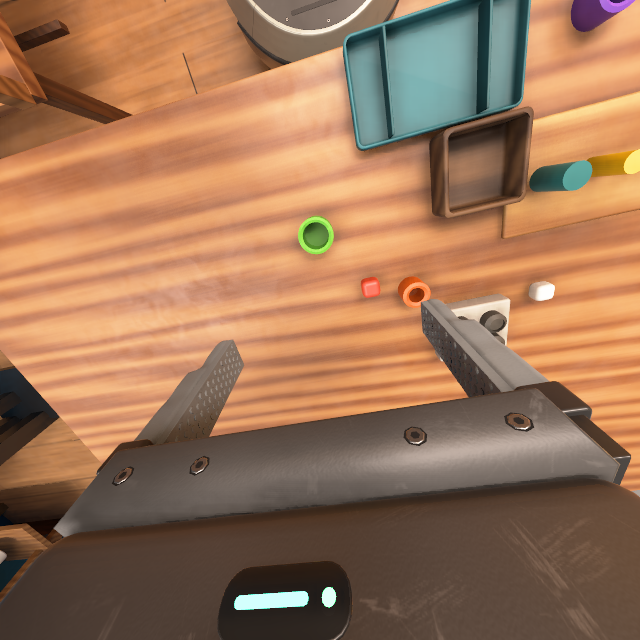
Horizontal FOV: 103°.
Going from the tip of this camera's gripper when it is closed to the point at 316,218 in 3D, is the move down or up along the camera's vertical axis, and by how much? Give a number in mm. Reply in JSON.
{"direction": "up", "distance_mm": 136}

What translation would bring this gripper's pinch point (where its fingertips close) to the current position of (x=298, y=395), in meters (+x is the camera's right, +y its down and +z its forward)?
(-0.044, 0.134, 0.330)

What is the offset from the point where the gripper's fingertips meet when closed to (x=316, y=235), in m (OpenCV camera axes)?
(-0.009, -0.127, 0.203)

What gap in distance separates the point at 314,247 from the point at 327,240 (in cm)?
2.0

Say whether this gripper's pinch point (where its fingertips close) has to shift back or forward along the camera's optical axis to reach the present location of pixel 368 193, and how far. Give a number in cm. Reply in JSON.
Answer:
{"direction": "forward", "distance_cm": 18.0}

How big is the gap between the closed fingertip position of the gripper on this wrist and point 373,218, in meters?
0.252

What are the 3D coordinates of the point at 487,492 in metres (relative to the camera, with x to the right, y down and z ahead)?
(0.028, 0.029, 0.043)

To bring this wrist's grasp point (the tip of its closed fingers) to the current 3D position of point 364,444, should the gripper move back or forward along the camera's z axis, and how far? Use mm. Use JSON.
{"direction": "back", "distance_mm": 97}

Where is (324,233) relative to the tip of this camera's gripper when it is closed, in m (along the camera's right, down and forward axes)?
(0.003, -0.129, 0.201)

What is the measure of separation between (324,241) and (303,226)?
46mm

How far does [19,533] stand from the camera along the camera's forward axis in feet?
5.409

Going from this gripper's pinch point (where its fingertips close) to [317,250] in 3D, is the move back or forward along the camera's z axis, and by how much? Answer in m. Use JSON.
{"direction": "forward", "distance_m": 0.183}

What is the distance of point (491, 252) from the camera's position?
36.0cm

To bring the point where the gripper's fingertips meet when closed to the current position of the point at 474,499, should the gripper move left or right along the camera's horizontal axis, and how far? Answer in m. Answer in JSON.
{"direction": "right", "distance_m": 0.022}

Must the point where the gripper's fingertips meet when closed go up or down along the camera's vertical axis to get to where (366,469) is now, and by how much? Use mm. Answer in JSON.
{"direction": "down", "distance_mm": 20}

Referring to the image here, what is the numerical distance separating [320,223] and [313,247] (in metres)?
0.034

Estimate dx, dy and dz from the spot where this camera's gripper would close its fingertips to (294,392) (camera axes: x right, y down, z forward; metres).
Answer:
(-0.052, 0.127, 0.327)

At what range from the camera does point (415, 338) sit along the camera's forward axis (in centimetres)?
42.3

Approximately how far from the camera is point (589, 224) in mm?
341

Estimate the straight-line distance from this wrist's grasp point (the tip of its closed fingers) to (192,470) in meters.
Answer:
0.102
